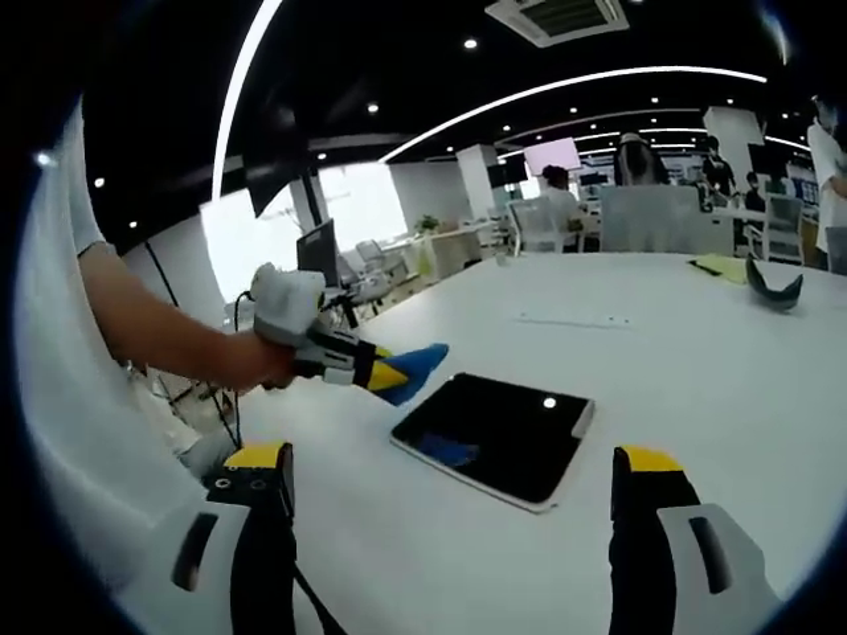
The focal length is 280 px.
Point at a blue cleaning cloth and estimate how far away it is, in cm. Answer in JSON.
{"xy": [416, 364], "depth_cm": 31.9}
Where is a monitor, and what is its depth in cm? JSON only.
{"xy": [560, 152], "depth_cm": 228.8}
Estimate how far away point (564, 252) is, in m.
2.074
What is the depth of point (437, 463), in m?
0.284
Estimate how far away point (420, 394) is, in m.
0.427
